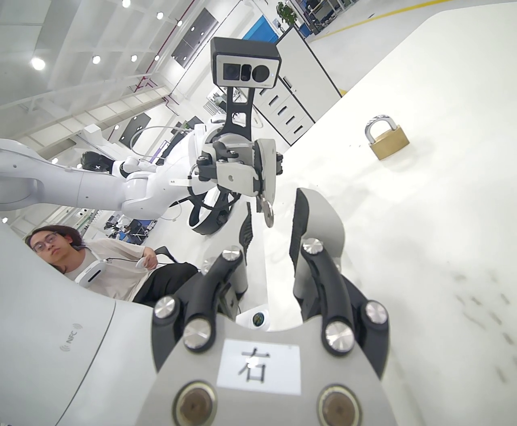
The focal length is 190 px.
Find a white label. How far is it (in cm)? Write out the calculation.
Pixel: (250, 366)
Opposite edges: (220, 363), (300, 370)
Size in the image = sqrt((300 - 220)^2 + (370 - 363)^2) = 80 px
Real size: about 2.1 cm
Distance = focal length * real size / size in the image = 190 * 2.1 / 80 = 5.0 cm
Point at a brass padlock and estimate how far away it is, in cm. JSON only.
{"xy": [392, 141], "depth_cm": 26.3}
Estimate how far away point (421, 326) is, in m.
0.147
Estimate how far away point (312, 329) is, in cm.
5.8
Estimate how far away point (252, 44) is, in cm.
18.0
